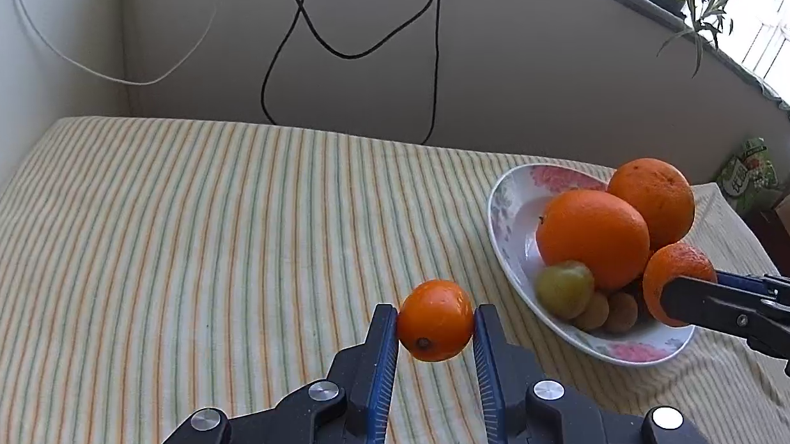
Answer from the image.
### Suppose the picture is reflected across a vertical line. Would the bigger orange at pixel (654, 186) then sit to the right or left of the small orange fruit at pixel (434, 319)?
Left.

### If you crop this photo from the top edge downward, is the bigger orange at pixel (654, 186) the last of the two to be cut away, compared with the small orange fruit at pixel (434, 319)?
No.

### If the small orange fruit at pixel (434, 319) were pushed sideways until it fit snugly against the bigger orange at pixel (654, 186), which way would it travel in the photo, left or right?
Right.

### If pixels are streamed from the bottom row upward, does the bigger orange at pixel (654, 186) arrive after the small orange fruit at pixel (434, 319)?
Yes.

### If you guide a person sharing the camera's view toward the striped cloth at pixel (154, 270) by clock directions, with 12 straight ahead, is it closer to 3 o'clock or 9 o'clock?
9 o'clock.

